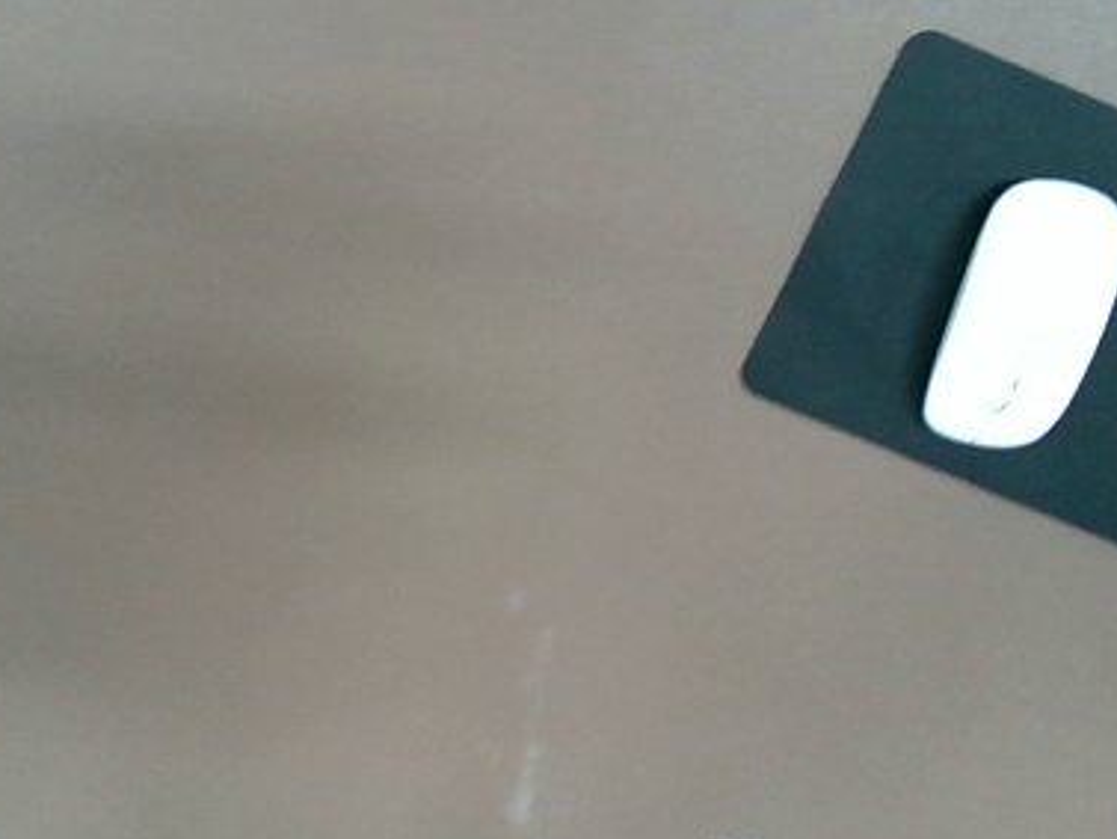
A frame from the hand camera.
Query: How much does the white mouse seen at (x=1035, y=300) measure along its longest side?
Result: Measured along its longest side, the white mouse seen at (x=1035, y=300) is about 11.0 centimeters.
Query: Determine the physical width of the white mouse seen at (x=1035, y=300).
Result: The width across the white mouse seen at (x=1035, y=300) works out to 5.8 centimeters.
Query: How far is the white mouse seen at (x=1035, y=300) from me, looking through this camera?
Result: From the lens, the white mouse seen at (x=1035, y=300) is about 45.4 centimeters away.
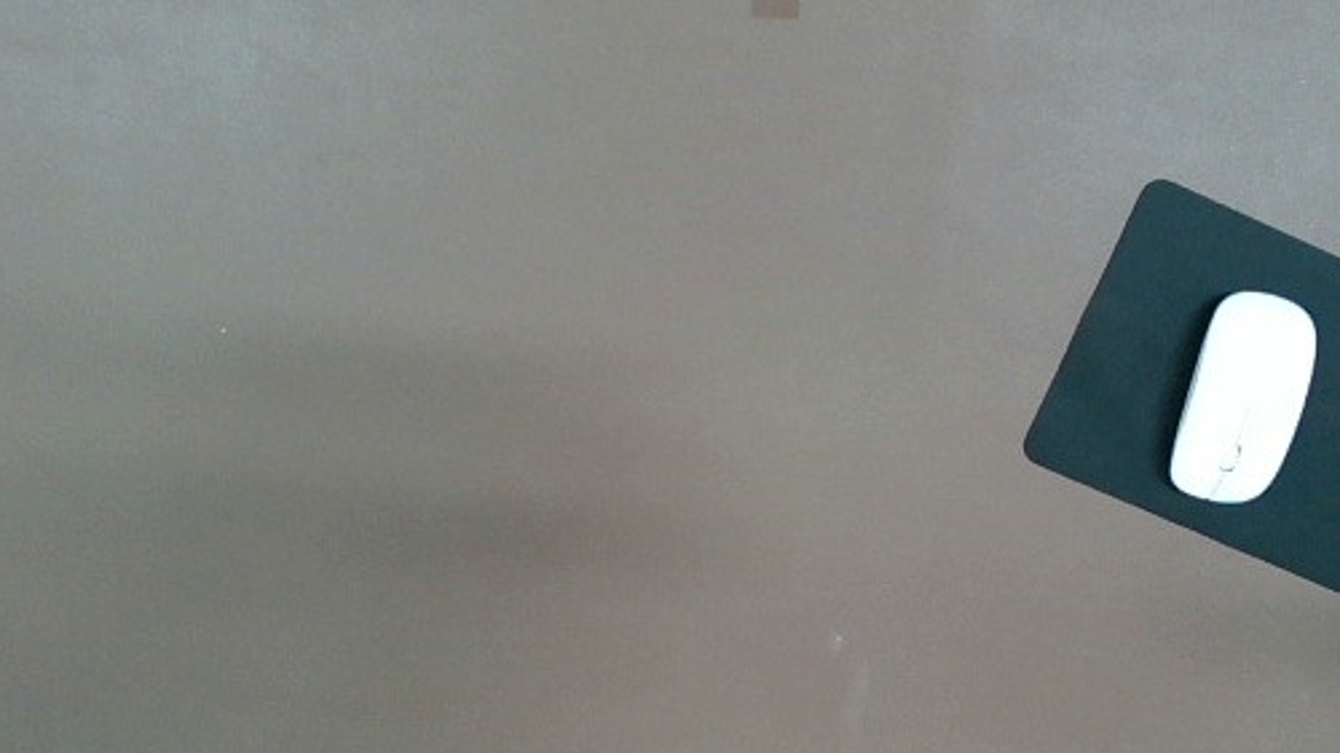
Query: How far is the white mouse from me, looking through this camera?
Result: From the lens, the white mouse is about 52.9 centimeters away.
